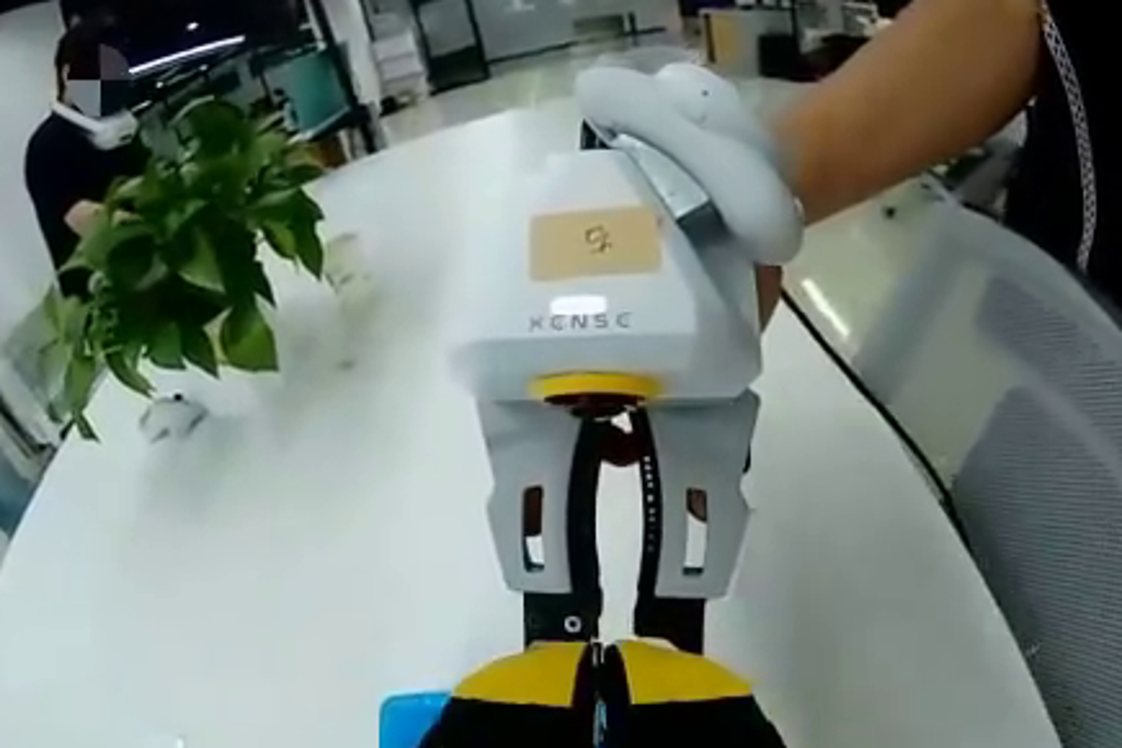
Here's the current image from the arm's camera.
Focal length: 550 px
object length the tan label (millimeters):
25
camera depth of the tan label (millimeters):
102
